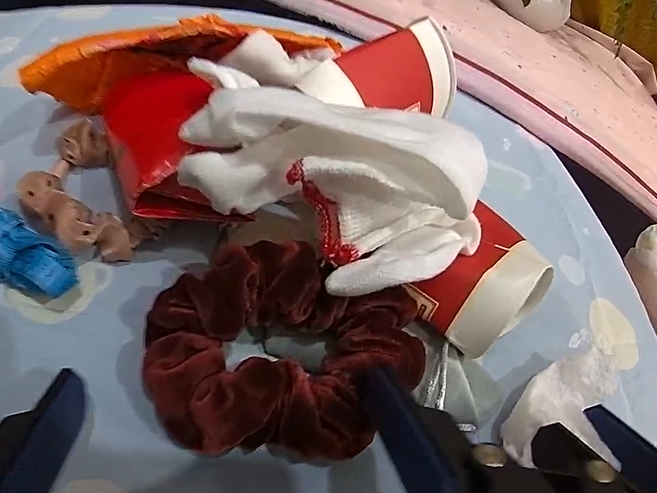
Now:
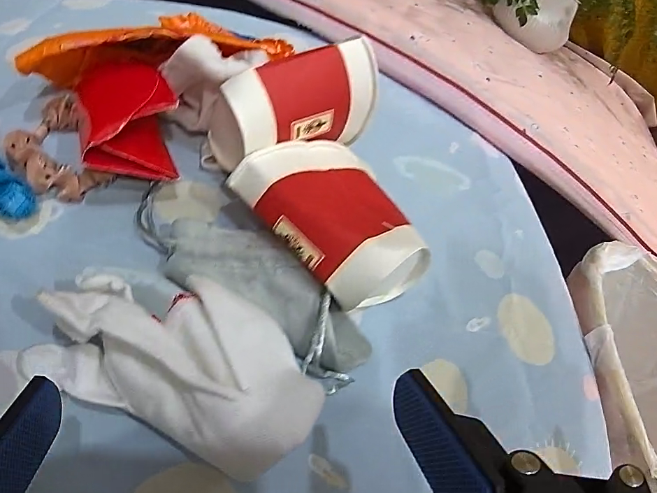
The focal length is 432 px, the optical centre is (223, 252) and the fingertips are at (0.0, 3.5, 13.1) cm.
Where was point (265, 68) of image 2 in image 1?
[342, 61]
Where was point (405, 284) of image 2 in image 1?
[521, 312]
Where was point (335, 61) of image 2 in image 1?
[413, 48]
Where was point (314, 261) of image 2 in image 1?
[428, 311]
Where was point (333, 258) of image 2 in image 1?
[450, 302]
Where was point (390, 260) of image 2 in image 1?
[517, 291]
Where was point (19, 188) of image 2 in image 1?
[53, 254]
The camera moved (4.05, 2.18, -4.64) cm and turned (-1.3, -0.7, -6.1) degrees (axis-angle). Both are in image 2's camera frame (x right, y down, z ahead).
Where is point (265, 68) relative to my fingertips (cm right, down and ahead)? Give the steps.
In image 1: (342, 61)
Lens distortion: too large to triangulate
Depth by eye ≈ 19.7 cm
Right of the camera ≈ 2.1 cm
Down from the camera ≈ -9.0 cm
From the fingertips = (right, down, depth) − fingertips = (2.1, -9.0, 19.7) − (0.0, 3.5, 13.1) = (2.1, -12.5, 6.6) cm
If I closed now, would that point be between the fingertips? no
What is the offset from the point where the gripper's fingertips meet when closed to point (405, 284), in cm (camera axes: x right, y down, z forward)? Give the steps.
In image 1: (521, 312)
Lens distortion: too large to triangulate
Depth by eye ≈ 20.0 cm
Right of the camera ≈ 9.0 cm
Down from the camera ≈ 1.6 cm
From the fingertips = (right, down, depth) − fingertips = (9.0, 1.6, 20.0) − (0.0, 3.5, 13.1) = (9.0, -1.9, 6.9) cm
If I closed now, would that point be between the fingertips? no
